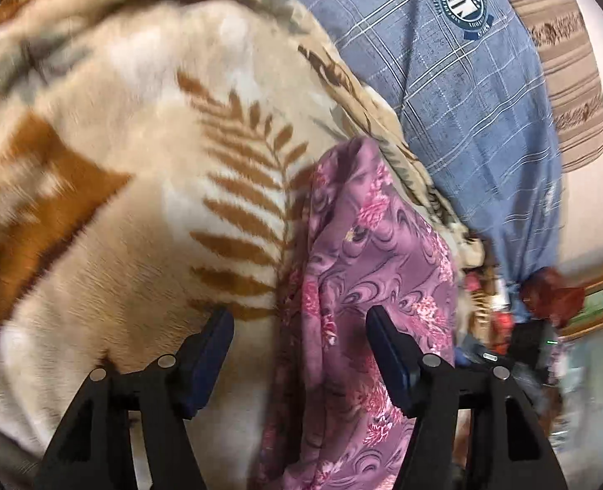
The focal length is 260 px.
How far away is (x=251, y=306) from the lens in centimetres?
13.0

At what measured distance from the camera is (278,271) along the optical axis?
0.485 feet

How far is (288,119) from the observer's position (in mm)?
191

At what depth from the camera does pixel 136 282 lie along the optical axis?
3.70 inches

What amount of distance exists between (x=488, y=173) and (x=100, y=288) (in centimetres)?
62.1

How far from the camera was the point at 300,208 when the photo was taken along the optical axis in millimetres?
173

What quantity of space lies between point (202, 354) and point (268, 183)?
0.369ft

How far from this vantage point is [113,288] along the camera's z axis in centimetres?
8.6

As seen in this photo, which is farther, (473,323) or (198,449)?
(473,323)

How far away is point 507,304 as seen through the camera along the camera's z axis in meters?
0.608

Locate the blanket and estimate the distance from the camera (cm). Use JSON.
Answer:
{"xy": [138, 204], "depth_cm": 10.0}

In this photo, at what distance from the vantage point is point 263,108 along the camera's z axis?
6.76 inches

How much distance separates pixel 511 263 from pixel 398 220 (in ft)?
2.655

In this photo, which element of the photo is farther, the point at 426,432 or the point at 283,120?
the point at 283,120

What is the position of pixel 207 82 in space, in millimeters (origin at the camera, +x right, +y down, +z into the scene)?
(-61, -106, 133)

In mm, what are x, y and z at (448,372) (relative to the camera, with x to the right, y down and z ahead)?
(48, 42, 66)

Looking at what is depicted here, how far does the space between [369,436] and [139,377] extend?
10.6 centimetres

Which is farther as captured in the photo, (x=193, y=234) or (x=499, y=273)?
(x=499, y=273)
